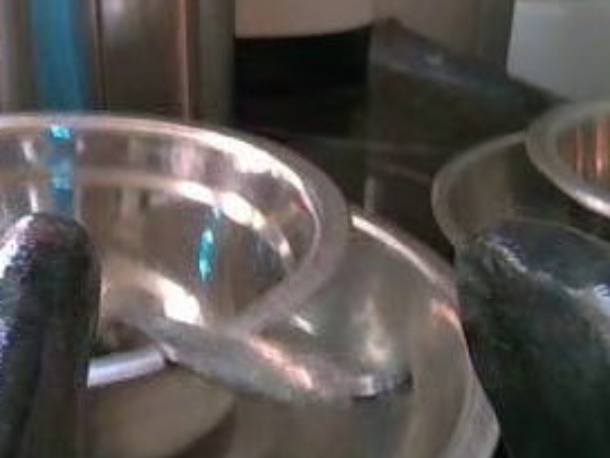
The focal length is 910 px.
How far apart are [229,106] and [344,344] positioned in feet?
0.69

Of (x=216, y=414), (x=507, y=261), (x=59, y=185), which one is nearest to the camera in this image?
(x=507, y=261)

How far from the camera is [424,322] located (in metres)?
0.19

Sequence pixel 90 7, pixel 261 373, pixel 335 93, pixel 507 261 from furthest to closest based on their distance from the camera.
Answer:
pixel 335 93, pixel 90 7, pixel 261 373, pixel 507 261

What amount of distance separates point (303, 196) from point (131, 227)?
0.169 feet

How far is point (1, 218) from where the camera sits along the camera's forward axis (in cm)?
22.7

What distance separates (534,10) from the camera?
59.3cm

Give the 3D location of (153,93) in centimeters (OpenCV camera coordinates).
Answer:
(-6.3, -5.6, 36.4)

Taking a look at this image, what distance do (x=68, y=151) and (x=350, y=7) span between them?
0.29m

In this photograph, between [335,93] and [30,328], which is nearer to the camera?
[30,328]

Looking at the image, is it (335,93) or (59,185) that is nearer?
(59,185)

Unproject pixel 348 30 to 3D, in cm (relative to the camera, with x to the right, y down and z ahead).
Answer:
(2.3, -11.2, 50.9)

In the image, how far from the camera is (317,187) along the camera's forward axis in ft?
0.67

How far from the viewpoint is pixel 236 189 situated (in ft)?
0.71

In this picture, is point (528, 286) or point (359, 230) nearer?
point (528, 286)

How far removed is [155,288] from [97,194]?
0.03 meters

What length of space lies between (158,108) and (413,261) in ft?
0.63

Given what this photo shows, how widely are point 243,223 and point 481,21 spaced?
0.54 metres

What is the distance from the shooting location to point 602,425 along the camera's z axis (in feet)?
0.24

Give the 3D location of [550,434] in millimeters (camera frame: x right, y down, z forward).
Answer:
(21, 18, 82)

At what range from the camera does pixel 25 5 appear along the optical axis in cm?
34.6

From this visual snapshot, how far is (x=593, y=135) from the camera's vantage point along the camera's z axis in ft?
0.97

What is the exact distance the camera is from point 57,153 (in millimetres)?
234
